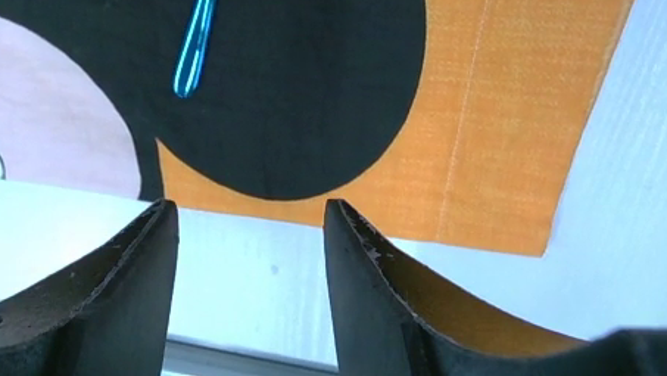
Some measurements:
Operator: Compute the lateral displacement of the blue spoon from the center of the fingertips. (in centimetres) Just the number. Positive means right.
Robot: -2.2
Operator: What is the projected distance from the fingertips to the blue spoon along the approach direction (centimetres)? Just the number.
Robot: 9.9
